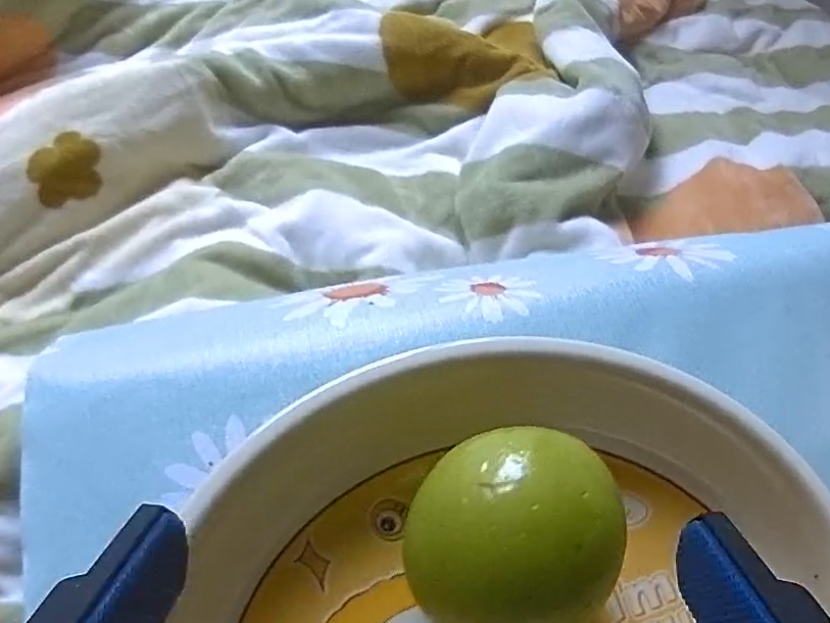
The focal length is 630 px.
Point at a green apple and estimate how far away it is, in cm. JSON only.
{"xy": [514, 537], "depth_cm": 11.9}
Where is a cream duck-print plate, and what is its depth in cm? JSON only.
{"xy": [256, 491], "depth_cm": 14.5}
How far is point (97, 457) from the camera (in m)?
0.173
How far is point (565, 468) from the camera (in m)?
0.128
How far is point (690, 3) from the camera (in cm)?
72.8
